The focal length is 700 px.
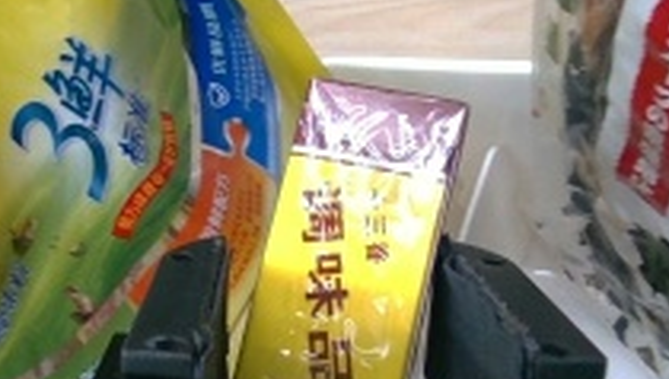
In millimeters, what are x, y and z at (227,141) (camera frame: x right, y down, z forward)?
(-27, -12, 172)

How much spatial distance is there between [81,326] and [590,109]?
0.371 ft

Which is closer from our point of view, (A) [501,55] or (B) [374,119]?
(B) [374,119]

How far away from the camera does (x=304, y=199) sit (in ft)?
0.323

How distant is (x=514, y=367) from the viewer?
0.074 m

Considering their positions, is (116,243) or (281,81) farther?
(281,81)

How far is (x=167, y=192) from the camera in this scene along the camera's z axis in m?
0.150

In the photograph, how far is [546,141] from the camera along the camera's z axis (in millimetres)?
178

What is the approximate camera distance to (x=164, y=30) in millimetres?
158

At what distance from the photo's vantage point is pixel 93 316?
0.138 meters

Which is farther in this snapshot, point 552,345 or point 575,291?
point 575,291

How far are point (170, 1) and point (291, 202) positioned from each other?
0.272ft

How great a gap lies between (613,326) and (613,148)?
85 millimetres

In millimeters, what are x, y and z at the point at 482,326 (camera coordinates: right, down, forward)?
(17, 16, 83)

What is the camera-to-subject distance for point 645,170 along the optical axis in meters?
0.140

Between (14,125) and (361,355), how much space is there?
0.079 metres

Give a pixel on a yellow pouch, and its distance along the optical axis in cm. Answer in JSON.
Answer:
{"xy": [1, 160], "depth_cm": 12.3}

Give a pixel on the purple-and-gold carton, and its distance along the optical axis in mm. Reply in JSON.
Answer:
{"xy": [348, 297], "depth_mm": 93}

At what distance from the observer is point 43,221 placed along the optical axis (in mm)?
130
